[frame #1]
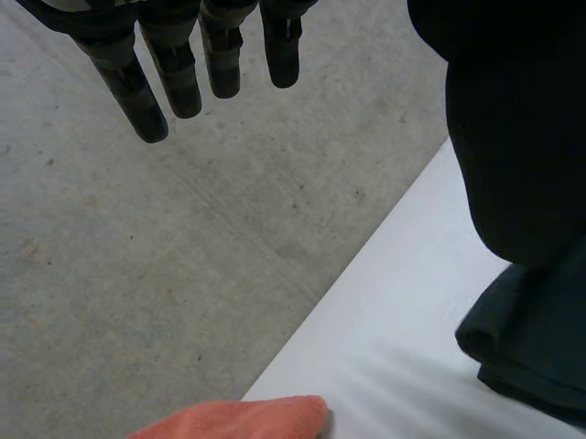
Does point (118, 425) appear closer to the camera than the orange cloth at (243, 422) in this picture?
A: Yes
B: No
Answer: B
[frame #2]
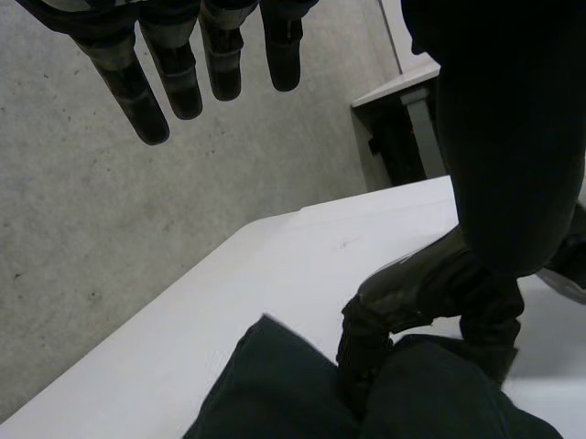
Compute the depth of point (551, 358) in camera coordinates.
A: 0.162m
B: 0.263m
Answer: B
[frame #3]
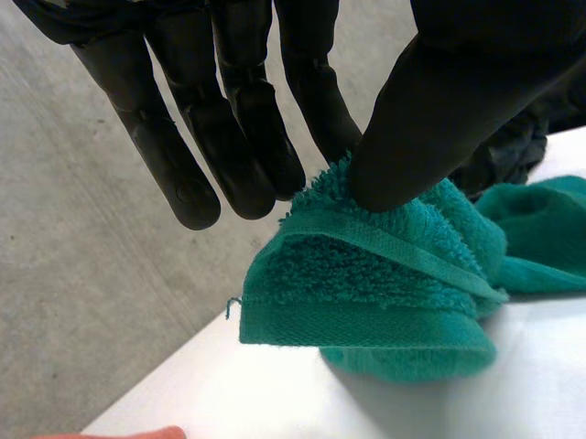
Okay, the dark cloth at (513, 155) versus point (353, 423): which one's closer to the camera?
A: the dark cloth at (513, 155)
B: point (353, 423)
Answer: B
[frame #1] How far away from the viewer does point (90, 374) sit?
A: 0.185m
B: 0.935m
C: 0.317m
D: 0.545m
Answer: D
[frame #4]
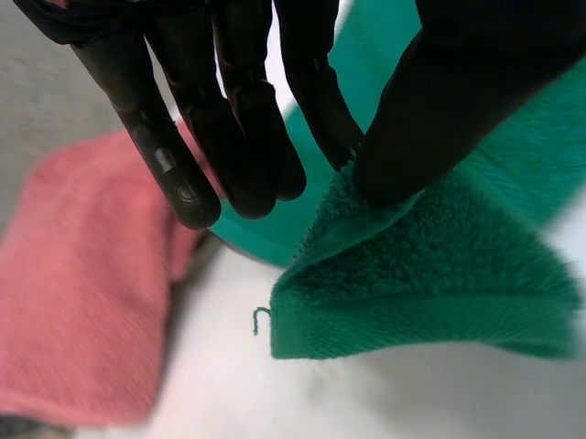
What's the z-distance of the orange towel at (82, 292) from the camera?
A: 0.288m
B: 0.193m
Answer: A
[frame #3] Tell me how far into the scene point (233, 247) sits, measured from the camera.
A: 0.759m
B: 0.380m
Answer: A
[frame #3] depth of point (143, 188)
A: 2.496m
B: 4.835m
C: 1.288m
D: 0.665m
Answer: D
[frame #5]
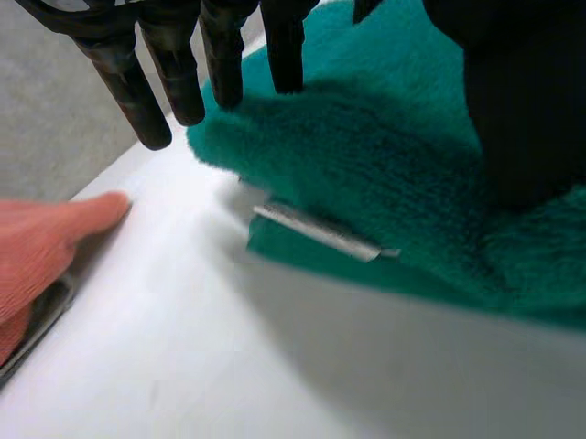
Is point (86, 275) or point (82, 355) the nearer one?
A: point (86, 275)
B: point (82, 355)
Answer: B
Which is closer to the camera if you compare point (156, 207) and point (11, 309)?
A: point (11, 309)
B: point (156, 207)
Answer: A
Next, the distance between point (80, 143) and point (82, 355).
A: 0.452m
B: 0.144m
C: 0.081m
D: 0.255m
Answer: A
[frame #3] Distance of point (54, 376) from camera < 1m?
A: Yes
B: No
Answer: A
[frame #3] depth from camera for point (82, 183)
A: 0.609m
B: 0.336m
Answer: A
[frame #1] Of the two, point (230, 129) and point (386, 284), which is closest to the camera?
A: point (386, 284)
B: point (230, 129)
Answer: A
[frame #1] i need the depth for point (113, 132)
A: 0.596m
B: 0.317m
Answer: A
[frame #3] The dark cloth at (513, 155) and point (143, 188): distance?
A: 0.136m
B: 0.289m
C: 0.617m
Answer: C
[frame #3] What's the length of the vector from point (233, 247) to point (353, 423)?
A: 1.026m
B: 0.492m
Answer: B
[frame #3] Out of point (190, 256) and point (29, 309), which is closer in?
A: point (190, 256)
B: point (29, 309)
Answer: B
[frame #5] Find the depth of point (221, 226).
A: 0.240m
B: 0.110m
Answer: A
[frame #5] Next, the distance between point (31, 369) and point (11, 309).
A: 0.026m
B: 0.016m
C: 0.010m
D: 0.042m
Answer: D
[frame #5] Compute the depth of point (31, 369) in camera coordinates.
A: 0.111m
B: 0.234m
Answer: B
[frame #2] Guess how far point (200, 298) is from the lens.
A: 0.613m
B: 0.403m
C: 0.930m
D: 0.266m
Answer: A
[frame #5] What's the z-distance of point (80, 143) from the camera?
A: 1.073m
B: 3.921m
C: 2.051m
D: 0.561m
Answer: D
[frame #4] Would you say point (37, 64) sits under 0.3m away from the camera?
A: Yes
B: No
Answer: B
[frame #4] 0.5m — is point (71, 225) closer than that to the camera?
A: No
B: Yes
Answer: B
